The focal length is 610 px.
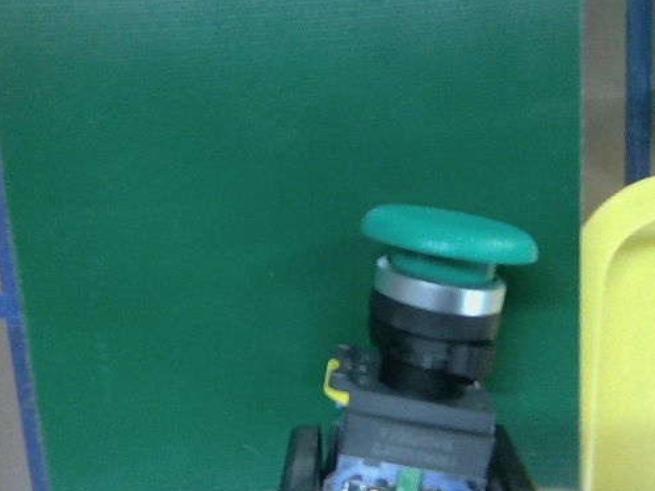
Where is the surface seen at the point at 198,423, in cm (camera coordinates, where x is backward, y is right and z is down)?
(-16.9, -3.5, 4.9)

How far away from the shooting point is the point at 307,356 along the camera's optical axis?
165mm

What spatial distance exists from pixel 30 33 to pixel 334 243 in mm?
92

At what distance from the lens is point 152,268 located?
16.2cm

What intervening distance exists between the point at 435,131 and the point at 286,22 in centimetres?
4.6

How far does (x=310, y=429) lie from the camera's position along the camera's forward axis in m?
0.155

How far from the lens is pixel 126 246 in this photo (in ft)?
0.530

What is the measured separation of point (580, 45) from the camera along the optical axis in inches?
5.92

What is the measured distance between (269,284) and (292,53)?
60mm

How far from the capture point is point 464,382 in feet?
0.445

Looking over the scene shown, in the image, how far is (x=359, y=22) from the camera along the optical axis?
152 mm

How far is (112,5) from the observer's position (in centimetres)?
15.3

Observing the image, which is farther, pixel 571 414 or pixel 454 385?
pixel 571 414

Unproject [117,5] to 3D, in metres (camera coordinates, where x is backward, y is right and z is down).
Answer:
(-0.153, -0.052, -0.060)

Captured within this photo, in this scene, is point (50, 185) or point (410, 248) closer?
point (410, 248)

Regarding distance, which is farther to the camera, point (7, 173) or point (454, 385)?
point (7, 173)

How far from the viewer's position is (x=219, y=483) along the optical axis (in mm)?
171

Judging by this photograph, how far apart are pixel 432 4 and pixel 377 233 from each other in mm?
60

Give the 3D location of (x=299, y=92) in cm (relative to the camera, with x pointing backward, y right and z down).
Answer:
(-15.5, -0.7, -3.9)

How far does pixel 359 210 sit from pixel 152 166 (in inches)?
2.14

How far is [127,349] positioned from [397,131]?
0.302ft
